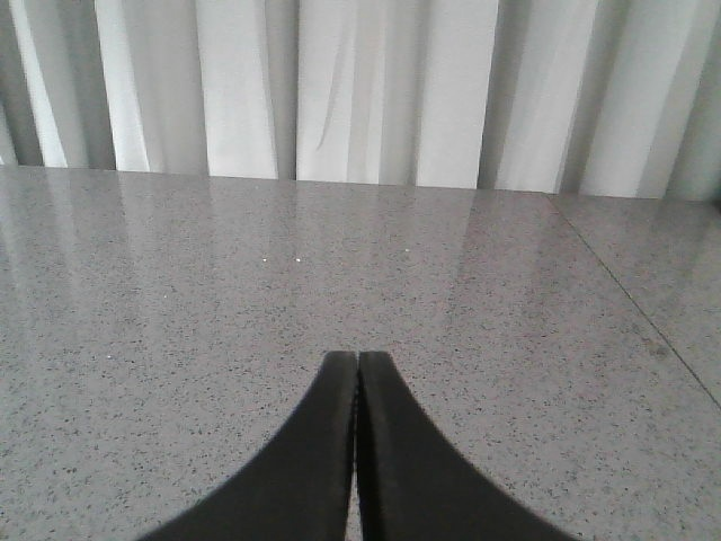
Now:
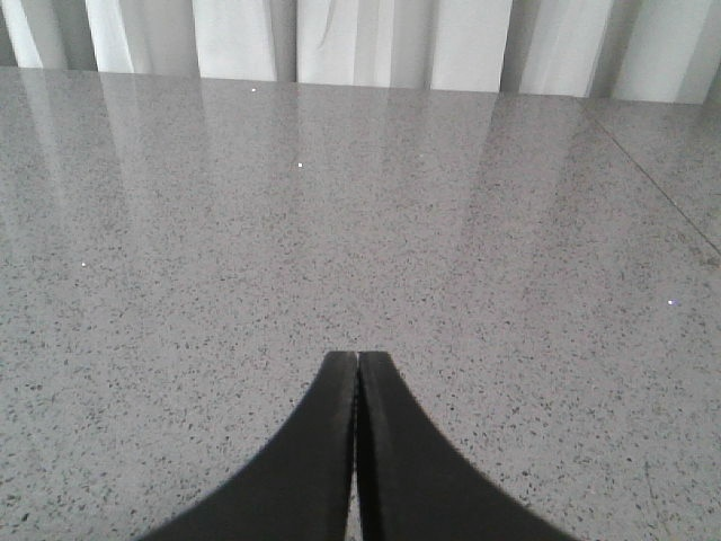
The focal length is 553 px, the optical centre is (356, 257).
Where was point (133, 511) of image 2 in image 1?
out of view
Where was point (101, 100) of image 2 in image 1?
[121, 199]
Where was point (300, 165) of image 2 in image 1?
[298, 260]
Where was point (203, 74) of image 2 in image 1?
[212, 174]
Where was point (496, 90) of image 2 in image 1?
[474, 187]
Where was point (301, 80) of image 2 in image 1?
[300, 178]
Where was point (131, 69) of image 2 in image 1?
[147, 168]
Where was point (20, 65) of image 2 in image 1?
[47, 165]
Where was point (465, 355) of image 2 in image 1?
hidden
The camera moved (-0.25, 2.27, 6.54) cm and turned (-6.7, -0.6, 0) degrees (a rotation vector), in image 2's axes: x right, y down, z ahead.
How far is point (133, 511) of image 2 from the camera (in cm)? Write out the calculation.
Match in image 1: out of view, so can't triangulate
Depth by eye ~ 25.7 cm
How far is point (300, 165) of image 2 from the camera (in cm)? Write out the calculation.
Match in image 1: (298, 260)
Lens distortion: small
Corrected for the turn = (298, 260) rotated by (6.7, 0.6, 0) degrees = (304, 195)
Disparity in y = 195 - 165 = 30 px
Pixels from centre = 195 - 257 = -62 px
Depth = (focal length * move down - pixels from centre * move ahead) / disparity = (553 * 2.27 - (-62) * 6.54) / 30 = (1255.31 - (-405.48)) / 30 = 1660.79 / 30 = 55.4 cm
